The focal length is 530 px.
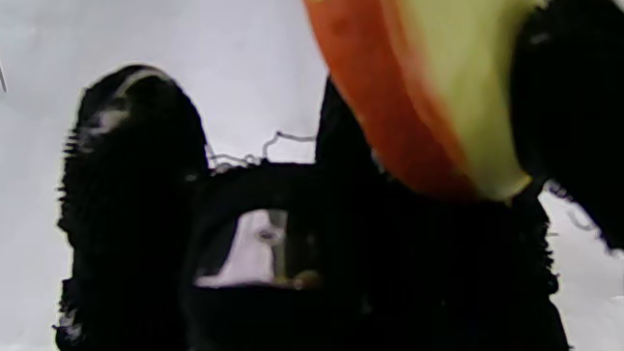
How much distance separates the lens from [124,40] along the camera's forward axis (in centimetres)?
62.6

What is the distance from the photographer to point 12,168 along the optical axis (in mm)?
611

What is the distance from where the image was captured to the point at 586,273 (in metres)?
0.595

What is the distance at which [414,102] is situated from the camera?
59 millimetres

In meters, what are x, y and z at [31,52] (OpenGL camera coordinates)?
(-0.307, 0.137, -0.612)

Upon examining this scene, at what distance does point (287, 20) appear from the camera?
0.683 metres

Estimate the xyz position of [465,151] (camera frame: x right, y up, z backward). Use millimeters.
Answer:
(19, 3, -62)

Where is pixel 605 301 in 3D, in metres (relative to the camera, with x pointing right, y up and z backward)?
(0.341, -0.146, -0.590)

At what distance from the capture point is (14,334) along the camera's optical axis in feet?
2.015

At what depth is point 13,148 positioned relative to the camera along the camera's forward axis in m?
0.612

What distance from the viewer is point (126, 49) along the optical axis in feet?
2.058

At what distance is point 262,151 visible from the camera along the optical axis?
0.666 m
